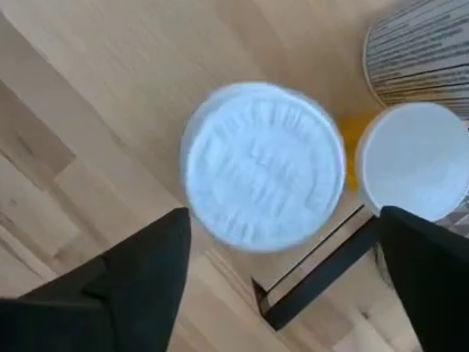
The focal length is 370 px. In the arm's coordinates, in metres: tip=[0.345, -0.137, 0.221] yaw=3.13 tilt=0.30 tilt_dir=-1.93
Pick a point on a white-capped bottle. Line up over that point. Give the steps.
White-capped bottle: pixel (263, 181)
Where the gripper would land: (290, 221)
Gap right in the picture ~ -0.009 m
Gap up in the picture ~ 0.013 m
Picture right, in the arm's axes = (cos(yaw), sin(yaw)) = (cos(3.13), sin(3.13)) = (-1.000, 0.012)
Picture up, in the arm's axes = (-sin(yaw), cos(yaw)) = (-0.012, -1.000)
Move = gap right * picture right + gap up * picture up = -0.009 * (-1.000, 0.012) + 0.013 * (-0.012, -1.000) = (0.009, -0.013) m
New position = tip + move = (0.345, -0.137) + (0.009, -0.013) = (0.354, -0.150) m
Length of the move = sqrt(0.009**2 + (-0.013)**2) = 0.016 m
Lined up already (within 0.02 m)? 0.016 < 0.02, so yes
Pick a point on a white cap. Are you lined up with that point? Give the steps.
White cap: pixel (415, 170)
Where the gripper would land: (290, 221)
Gap right in the picture ~ 0.046 m
Gap up in the picture ~ 0.014 m
Picture right, in the arm's axes = (cos(yaw), sin(yaw)) = (cos(3.13), sin(3.13)) = (-1.000, 0.012)
Picture up, in the arm's axes = (-sin(yaw), cos(yaw)) = (-0.012, -1.000)
Move = gap right * picture right + gap up * picture up = 0.046 * (-1.000, 0.012) + 0.014 * (-0.012, -1.000) = (-0.046, -0.013) m
New position = tip + move = (0.345, -0.137) + (-0.046, -0.013) = (0.299, -0.150) m
Length of the move = sqrt((-0.046)**2 + (-0.013)**2) = 0.048 m
Lined up (within 0.02 m)? 0.048 >= 0.02, so no
